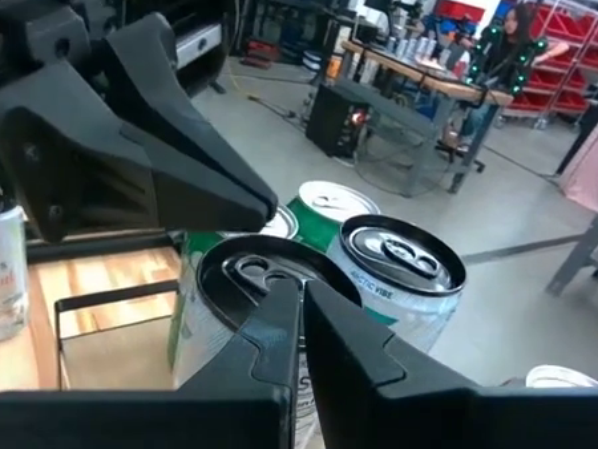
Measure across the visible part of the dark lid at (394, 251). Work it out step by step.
Actual size: about 5.2 cm
Opposite edges: (340, 231), (463, 277)
Size in the image = sqrt((463 - 340)^2 + (277 - 231)^2) = 131 px
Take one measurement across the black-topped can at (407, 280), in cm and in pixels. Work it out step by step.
Actual size: about 5.2 cm
Opposite edges: (337, 236), (454, 310)
Size in the image = sqrt((454 - 337)^2 + (310 - 236)^2) = 138 px
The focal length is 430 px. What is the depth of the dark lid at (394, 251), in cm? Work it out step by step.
Distance from the camera = focal length * actual size / size in the image = 430 * 5.2 / 131 = 17.1 cm
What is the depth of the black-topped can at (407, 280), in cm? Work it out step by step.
Distance from the camera = focal length * actual size / size in the image = 430 * 5.2 / 138 = 16.2 cm
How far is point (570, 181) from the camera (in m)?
3.851
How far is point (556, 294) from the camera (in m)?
2.463
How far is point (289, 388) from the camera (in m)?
0.060
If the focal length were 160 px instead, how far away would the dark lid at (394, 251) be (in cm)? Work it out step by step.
Distance from the camera = focal length * actual size / size in the image = 160 * 5.2 / 131 = 6.4 cm
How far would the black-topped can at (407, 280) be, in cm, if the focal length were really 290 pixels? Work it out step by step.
Distance from the camera = focal length * actual size / size in the image = 290 * 5.2 / 138 = 10.9 cm
